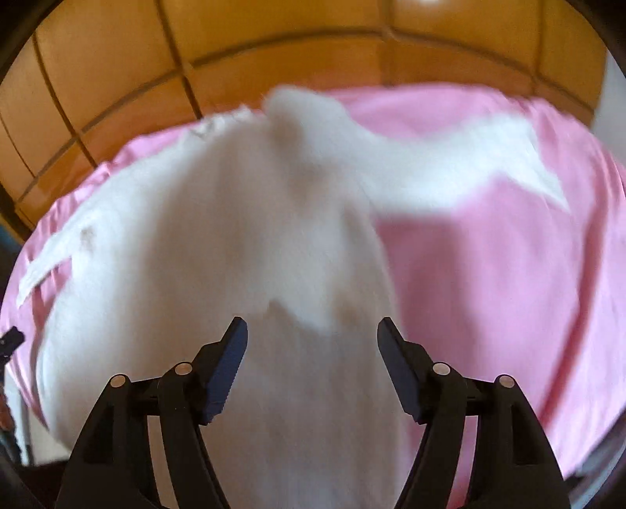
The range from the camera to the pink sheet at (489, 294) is 6 inches.
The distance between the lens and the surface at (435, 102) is 11 inches.
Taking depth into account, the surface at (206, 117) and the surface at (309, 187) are 14 inches apart.
